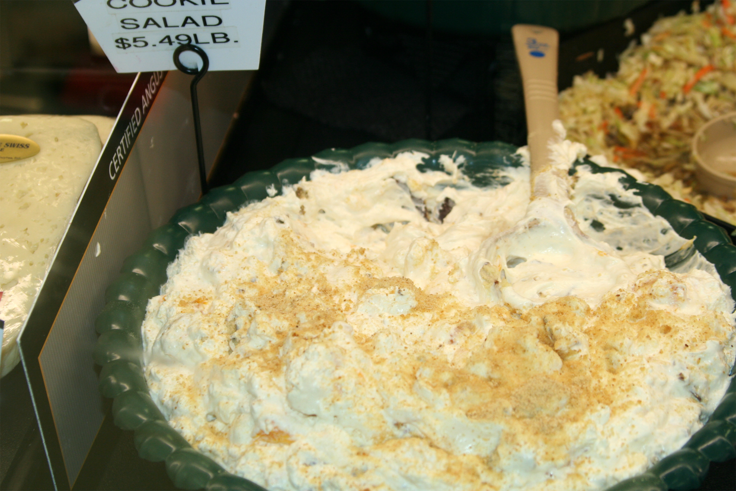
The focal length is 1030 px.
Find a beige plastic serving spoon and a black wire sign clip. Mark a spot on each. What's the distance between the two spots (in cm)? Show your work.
Beige plastic serving spoon: at (538, 92), depth ≈ 94.1 cm
Black wire sign clip: at (195, 101), depth ≈ 86.9 cm
Difference across the image ≈ 30.0 cm
Depth difference = 94.1 − 86.9 = 7.2 cm
Distance = √(difference across the image² + depth difference²) = √(30.0² + 7.2²) = 30.9 cm
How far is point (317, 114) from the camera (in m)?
1.184
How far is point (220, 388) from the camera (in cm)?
69.7
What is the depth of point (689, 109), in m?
1.103
